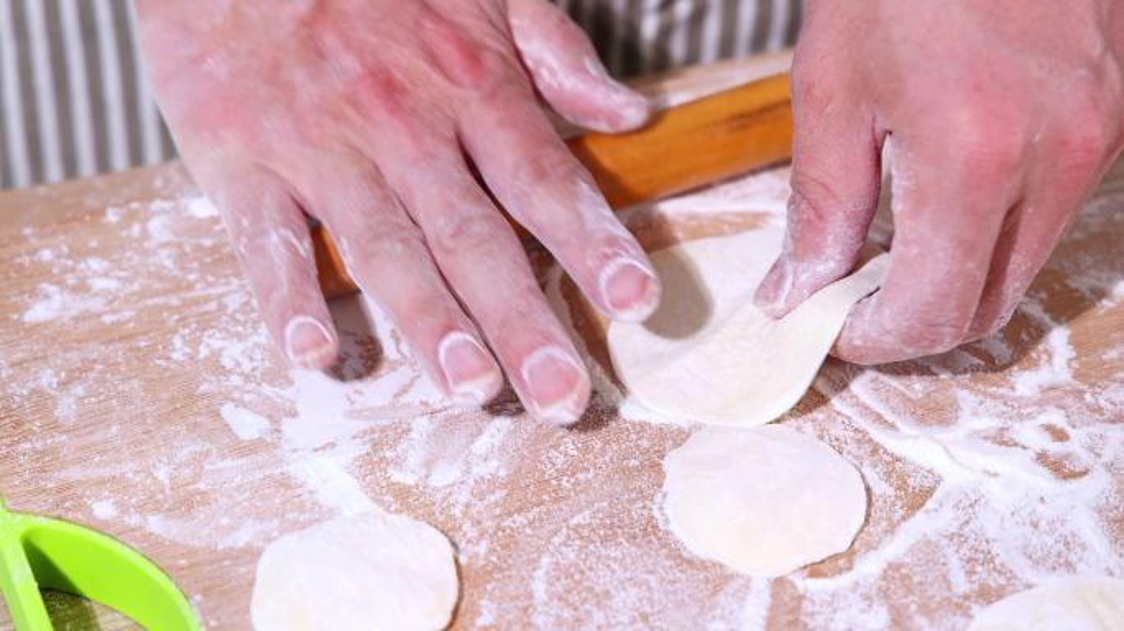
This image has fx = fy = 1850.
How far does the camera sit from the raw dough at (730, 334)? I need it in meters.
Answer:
The camera is 0.46 meters from the raw dough at (730, 334).
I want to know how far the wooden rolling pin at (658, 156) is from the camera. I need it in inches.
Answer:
About 20 inches.
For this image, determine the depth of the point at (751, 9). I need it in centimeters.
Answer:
Around 59 centimeters.
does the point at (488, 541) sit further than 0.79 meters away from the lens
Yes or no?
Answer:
no
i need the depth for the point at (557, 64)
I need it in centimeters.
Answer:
Estimated at 52 centimeters.
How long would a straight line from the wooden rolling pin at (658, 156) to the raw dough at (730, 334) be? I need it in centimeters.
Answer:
About 7 centimeters.
